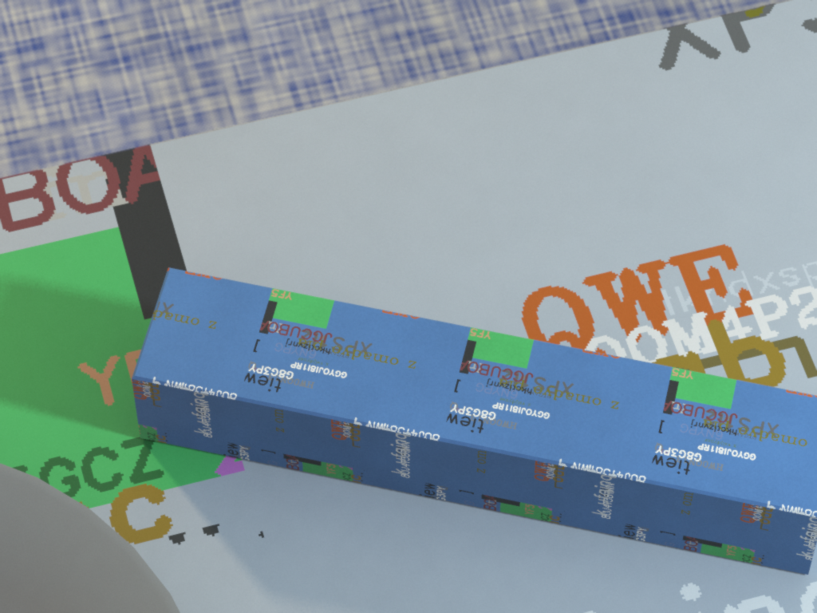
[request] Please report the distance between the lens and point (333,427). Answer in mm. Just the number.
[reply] 860
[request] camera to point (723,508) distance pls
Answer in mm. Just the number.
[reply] 848
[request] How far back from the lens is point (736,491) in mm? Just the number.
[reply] 843
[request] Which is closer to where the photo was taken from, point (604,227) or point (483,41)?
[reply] point (604,227)
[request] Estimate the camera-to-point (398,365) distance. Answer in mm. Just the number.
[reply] 866
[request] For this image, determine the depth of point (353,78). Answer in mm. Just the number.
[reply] 1816
